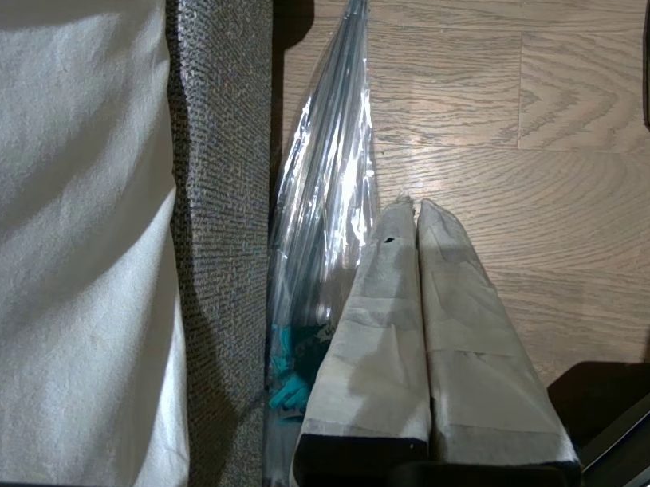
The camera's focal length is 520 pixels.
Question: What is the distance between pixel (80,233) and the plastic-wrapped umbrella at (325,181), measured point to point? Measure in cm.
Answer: About 38.0 centimetres, straight-line.

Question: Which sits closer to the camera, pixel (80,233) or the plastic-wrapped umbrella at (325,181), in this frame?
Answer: The closer one is pixel (80,233).

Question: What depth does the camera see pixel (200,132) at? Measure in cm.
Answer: The depth is 28.9 centimetres.

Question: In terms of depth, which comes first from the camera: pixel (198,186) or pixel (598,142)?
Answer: Pixel (198,186), I think.

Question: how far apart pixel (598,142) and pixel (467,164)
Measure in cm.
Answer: About 14.8 centimetres apart.

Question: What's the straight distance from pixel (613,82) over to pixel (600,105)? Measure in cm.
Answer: I'd say 3.0 centimetres.

